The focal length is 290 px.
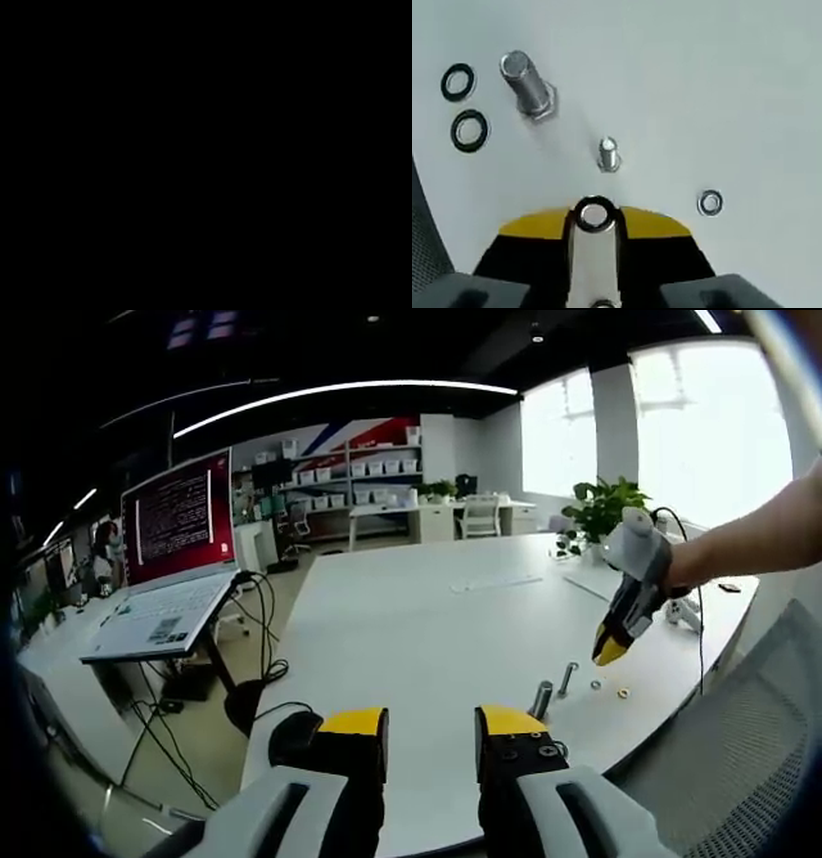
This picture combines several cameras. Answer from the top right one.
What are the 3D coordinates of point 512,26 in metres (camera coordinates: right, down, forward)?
(-0.094, -0.112, 0.230)

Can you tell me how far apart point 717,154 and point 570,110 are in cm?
11.7

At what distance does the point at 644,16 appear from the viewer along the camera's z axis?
0.765 feet

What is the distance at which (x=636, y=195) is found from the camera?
8.15 inches

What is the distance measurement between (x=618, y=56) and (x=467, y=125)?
13.7 centimetres

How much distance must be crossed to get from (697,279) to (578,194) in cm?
14.3

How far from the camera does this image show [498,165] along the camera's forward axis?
0.209m

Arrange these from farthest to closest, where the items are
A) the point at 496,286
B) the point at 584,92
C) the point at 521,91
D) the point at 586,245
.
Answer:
the point at 584,92, the point at 586,245, the point at 521,91, the point at 496,286

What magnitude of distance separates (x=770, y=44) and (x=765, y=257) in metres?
0.187

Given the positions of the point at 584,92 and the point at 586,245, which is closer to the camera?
the point at 586,245

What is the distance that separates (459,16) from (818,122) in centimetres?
36.1

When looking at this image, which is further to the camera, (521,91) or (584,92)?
(584,92)

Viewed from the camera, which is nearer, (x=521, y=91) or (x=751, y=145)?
(x=521, y=91)

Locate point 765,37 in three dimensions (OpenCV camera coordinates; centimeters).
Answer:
(14.4, -10.0, 23.3)

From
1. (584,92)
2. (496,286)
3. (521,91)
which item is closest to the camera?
(496,286)

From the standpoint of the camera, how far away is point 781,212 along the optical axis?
20.6 cm

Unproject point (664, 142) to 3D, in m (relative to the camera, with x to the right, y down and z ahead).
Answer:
(0.036, -0.008, 0.215)

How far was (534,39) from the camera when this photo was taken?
0.228 metres

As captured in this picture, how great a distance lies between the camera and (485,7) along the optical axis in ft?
0.768

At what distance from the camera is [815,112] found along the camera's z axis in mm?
221

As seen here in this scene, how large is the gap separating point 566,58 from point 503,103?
0.064m

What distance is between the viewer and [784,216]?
8.07 inches

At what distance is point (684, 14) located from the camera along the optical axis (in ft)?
0.770
